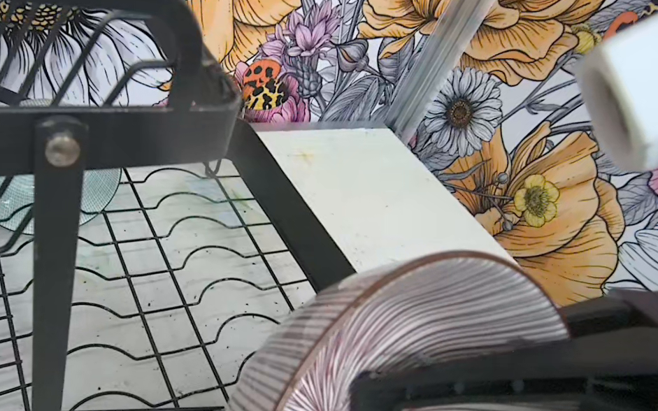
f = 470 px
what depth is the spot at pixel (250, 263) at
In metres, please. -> I'd say 0.418 m.
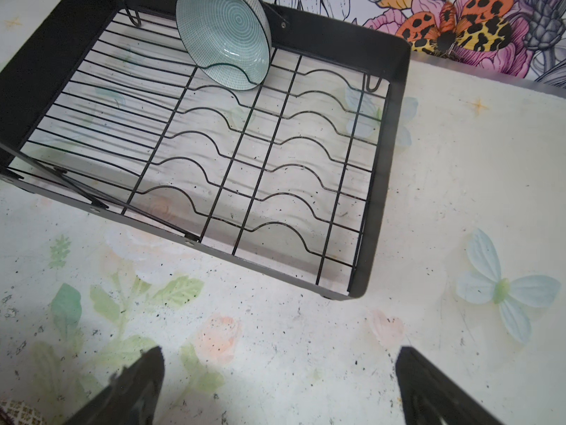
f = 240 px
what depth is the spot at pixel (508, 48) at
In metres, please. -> I'd say 0.366 m.
